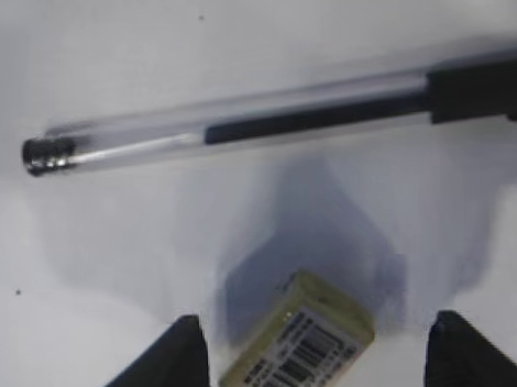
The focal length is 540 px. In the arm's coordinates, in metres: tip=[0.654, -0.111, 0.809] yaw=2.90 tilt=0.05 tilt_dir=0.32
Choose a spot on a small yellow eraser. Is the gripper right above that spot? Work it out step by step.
Small yellow eraser: pixel (297, 365)
Going straight down, the gripper lands at: (312, 328)
Gap right in the picture ≈ -0.002 m
Gap up in the picture ≈ -0.008 m
Picture right, in the arm's axes = (cos(yaw), sin(yaw)) = (cos(2.90), sin(2.90)) = (-0.971, 0.239)
Picture up, in the arm's axes = (-sin(yaw), cos(yaw)) = (-0.239, -0.971)
Move = gap right × picture right + gap up × picture up = -0.002 × (-0.971, 0.239) + (-0.008) × (-0.239, -0.971) = (0.004, 0.007) m
Goal = tip + move = (0.654, -0.111) + (0.004, 0.007) = (0.658, -0.104) m
Distance to move = √(0.004² + 0.007²) = 0.008 m
Lined up (within 0.02 m)? 0.008 < 0.02, so yes
